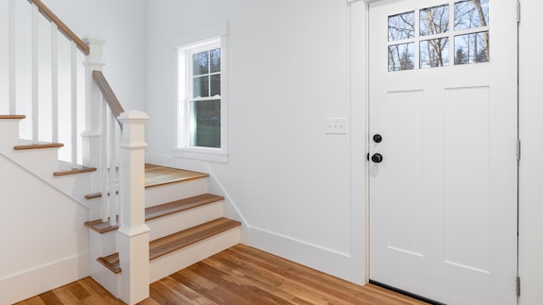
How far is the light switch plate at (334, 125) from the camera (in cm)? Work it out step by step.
Edge pixels: (325, 126), (347, 126)
Actual size: about 16.9 cm
Apparent size = 347 - 325 = 22 px
Focal length: about 300 px
Distance = focal length * actual size / apparent size = 300 * 16.9 / 22 = 230.5 cm
